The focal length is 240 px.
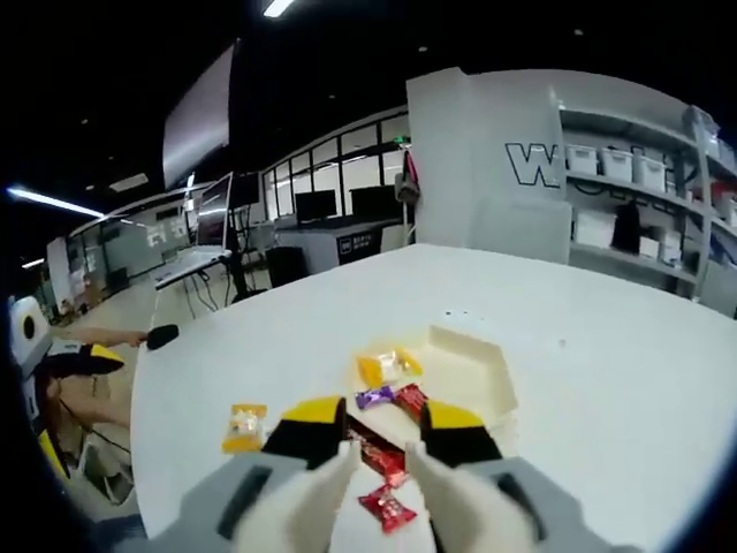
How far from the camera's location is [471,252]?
93.6cm

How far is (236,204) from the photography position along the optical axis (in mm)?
2055

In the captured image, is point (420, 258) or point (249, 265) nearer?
point (420, 258)

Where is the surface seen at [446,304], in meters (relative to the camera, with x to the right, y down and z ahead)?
(0.141, 0.031, 0.504)

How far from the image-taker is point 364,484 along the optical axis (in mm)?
165

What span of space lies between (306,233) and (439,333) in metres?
2.265

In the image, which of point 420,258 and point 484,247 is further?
point 484,247

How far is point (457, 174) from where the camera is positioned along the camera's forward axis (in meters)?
2.179

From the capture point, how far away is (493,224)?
0.955 m

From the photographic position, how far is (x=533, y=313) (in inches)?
16.90

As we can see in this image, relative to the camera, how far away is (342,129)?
11.472 ft

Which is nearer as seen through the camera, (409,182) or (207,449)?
(207,449)

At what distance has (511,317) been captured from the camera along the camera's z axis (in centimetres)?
42.6

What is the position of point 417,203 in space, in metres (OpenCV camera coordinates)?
(0.411, -0.962, 2.535)

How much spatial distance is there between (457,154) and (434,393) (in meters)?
2.482

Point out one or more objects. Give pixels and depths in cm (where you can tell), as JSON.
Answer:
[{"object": "yellow packet", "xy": [245, 425], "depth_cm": 20.6}, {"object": "small red sweet", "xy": [387, 507]}, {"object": "dark red wrapper", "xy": [378, 455], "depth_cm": 18.3}, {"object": "tray", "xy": [484, 366], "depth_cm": 29.3}, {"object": "orange sweet", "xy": [386, 368], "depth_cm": 29.0}]

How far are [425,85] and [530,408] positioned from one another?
118.04 inches

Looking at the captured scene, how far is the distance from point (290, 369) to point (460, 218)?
2.374 m
